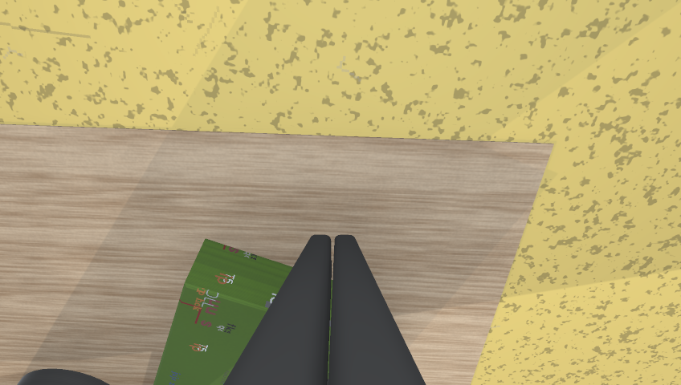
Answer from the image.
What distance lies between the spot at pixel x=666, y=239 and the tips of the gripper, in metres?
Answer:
It's 0.100 metres.
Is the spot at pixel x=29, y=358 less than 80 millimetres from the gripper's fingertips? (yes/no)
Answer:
no
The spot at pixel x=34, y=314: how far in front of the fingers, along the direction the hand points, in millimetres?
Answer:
Estimated 15 millimetres.
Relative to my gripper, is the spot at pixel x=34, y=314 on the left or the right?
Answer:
Pretty sure it's left.
